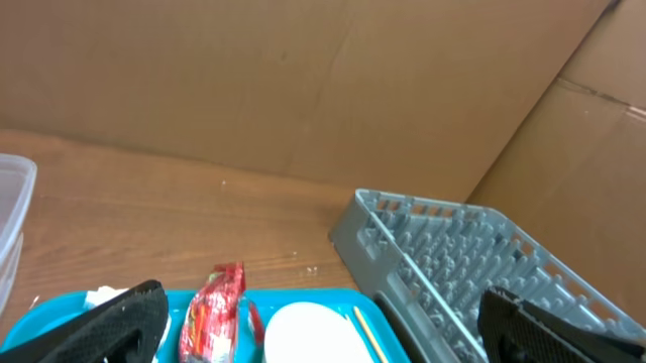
Tell me how far the end effector's fingertips are from the teal tray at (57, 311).
[1] 3.0 inches
[2] 6.3 inches
[3] 27.8 inches
[4] 13.3 inches
=> 4
What's the sideways correction so the jaws line up with the red wrapper at (209, 329)?
[1] left 4.8 inches
[2] right 4.8 inches
=> 1
Measured only along the gripper's pointing direction, how far away from the fingertips is the red wrapper at (209, 329)?
[1] 14.3 inches
[2] 6.7 inches
[3] 3.2 inches
=> 2
What is the up/down distance the TCP must travel in the tool frame to align with the red wrapper at (209, 329)?
[1] up 8.7 inches
[2] down 8.7 inches
=> 2
